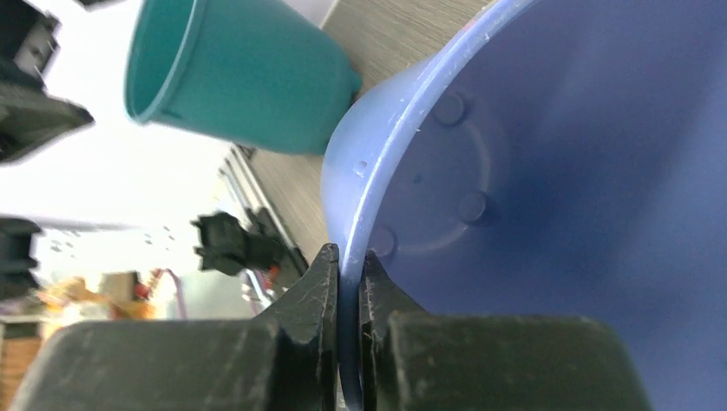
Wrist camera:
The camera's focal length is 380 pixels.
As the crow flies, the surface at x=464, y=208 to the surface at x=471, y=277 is 4 centimetres.
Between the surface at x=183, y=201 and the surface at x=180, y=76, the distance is 55 centimetres.
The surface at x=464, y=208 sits 22 centimetres from the camera.
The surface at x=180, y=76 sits 40 centimetres from the camera.
